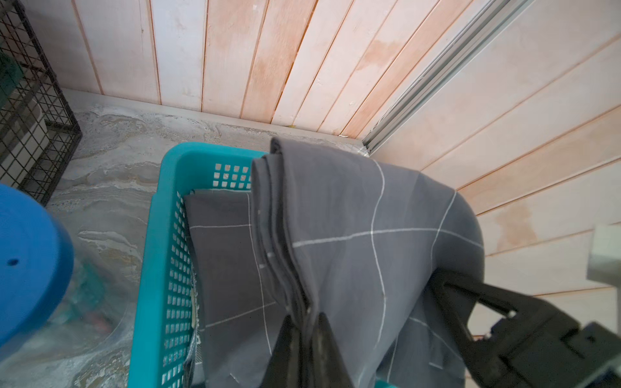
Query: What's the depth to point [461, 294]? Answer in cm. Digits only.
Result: 17
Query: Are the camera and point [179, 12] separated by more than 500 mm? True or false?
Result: false
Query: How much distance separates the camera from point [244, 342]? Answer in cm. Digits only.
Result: 20
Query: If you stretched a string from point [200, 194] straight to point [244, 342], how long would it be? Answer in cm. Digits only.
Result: 15
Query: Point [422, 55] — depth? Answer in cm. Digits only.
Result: 40
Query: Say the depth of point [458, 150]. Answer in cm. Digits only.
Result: 42
